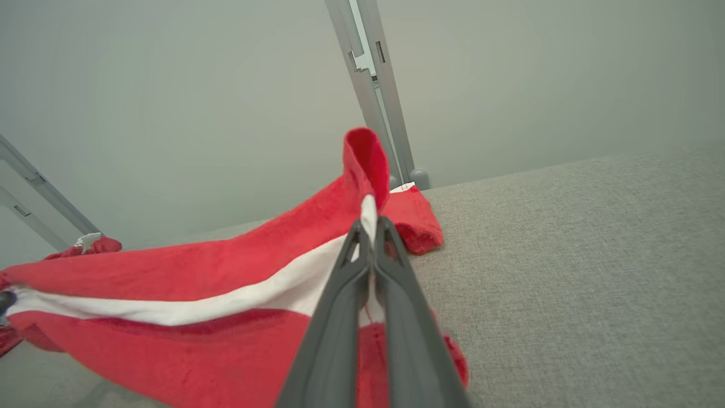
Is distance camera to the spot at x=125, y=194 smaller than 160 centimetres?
yep
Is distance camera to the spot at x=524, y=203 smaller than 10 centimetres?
nope
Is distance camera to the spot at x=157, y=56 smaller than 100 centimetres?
yep
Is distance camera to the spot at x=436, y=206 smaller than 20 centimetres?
nope
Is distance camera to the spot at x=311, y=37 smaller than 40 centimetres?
nope
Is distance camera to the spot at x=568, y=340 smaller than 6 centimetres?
nope
